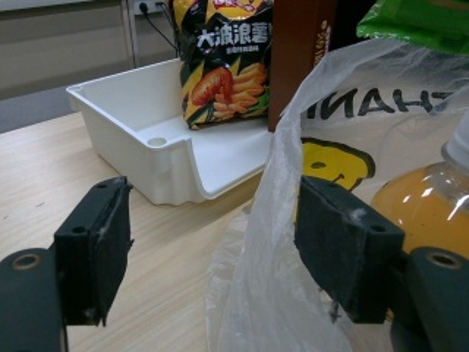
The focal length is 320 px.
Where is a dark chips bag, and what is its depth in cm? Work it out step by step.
Pixel: (222, 25)
Edges: (183, 64), (268, 64)
Span in pixels = 268 - 183 = 85 px
True span ≈ 10.6 cm
Distance from the camera = focal length · true span / span in pixels = 320 · 10.6 / 85 = 39.9 cm
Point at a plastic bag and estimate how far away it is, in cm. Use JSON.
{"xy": [375, 78], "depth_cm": 23.1}
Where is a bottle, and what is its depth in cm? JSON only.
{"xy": [440, 201], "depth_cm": 10.4}
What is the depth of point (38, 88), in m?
1.45
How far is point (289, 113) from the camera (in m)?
0.17
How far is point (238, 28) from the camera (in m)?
0.37
